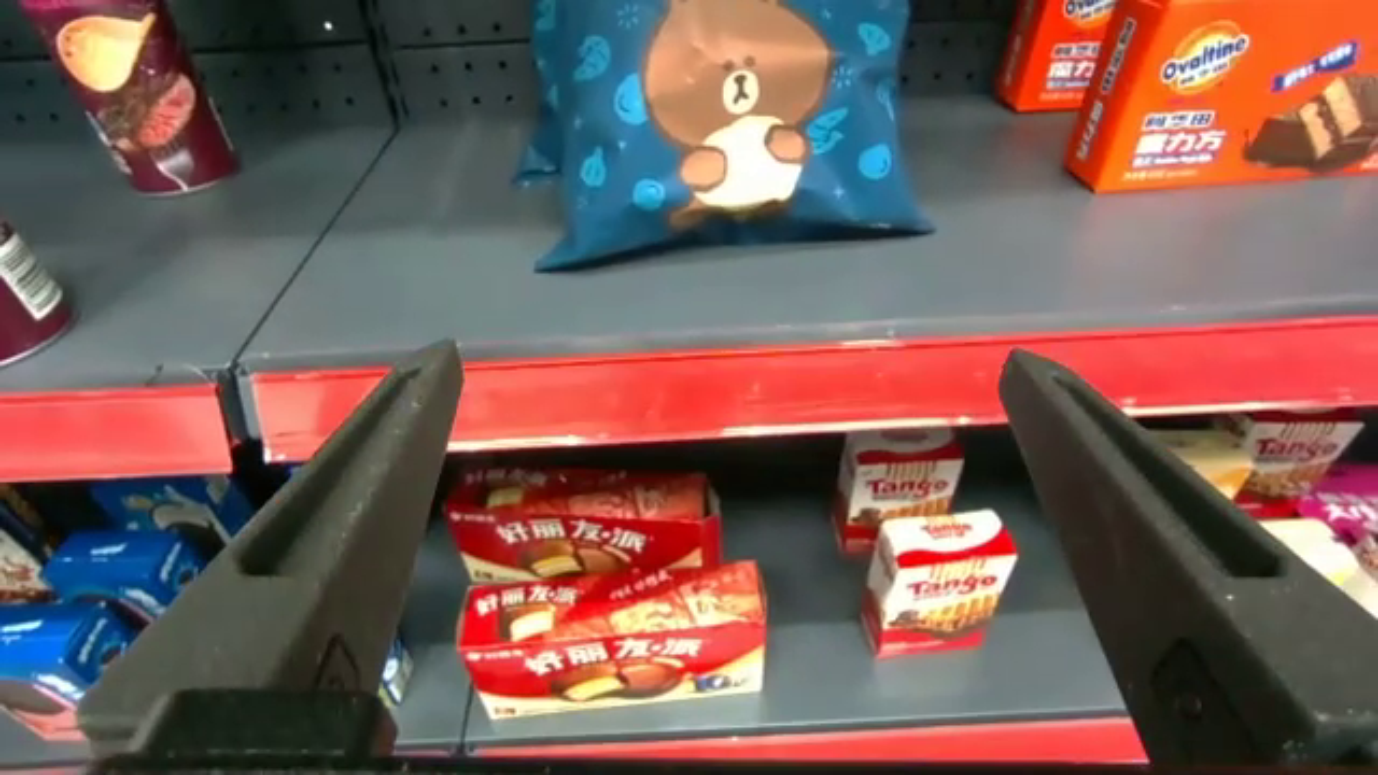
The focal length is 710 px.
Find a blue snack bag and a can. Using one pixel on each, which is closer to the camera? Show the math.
Blue snack bag: pixel (728, 132), depth ~ 34.2 cm
Can: pixel (121, 57), depth ~ 40.2 cm
Compare the depths: 34.2 < 40.2
Closer to the camera: blue snack bag
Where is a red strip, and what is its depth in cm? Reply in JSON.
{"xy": [141, 431], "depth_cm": 31.4}
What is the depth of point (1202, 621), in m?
0.074
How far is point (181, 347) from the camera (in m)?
0.326
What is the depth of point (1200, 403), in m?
0.318
